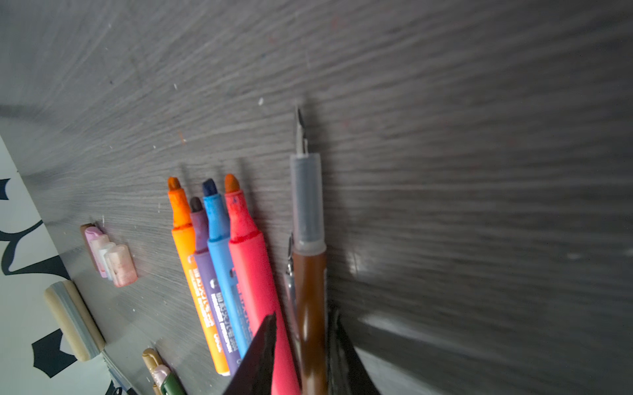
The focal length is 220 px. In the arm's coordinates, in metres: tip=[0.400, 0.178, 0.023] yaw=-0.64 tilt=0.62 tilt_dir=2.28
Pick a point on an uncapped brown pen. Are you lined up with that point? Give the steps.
Uncapped brown pen: at (310, 280)
Spot straight below the gripper: (301, 325)
Gap right in the picture ≈ 0.007 m
Gap up in the picture ≈ 0.026 m
Picture right, in the arm's axes = (cos(yaw), sin(yaw)) = (cos(-0.64), sin(-0.64)) = (0.802, -0.597)
Picture up, in the arm's axes = (-sin(yaw), cos(yaw)) = (0.597, 0.802)
Move = gap right × picture right + gap up × picture up = 0.007 × (0.802, -0.597) + 0.026 × (0.597, 0.802) = (0.021, 0.017) m
New position = tip + move = (0.400, 0.178) + (0.021, 0.017) = (0.421, 0.195) m
Length of the move = √(0.021² + 0.017²) = 0.027 m
Lined up (within 0.02 m)? 0.027 ≥ 0.02, so no
